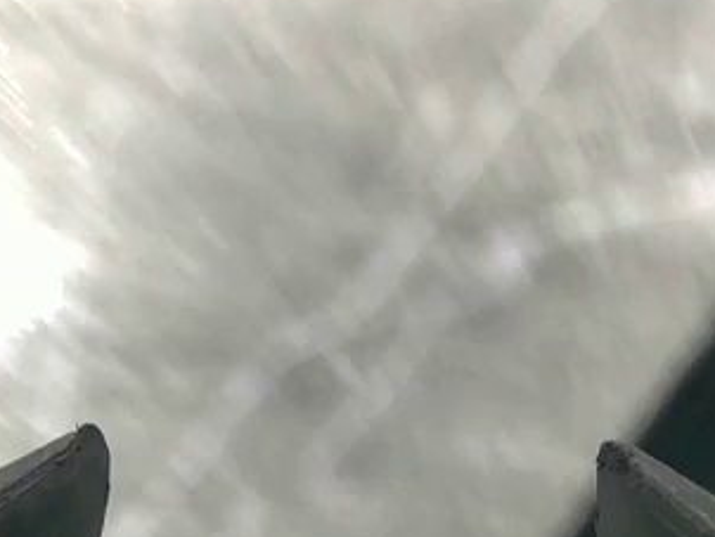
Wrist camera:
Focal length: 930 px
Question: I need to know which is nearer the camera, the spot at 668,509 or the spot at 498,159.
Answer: the spot at 668,509

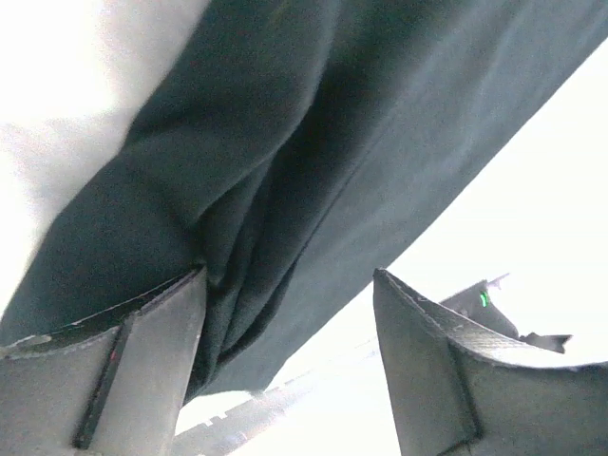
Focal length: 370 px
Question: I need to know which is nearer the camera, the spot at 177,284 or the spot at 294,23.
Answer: the spot at 294,23

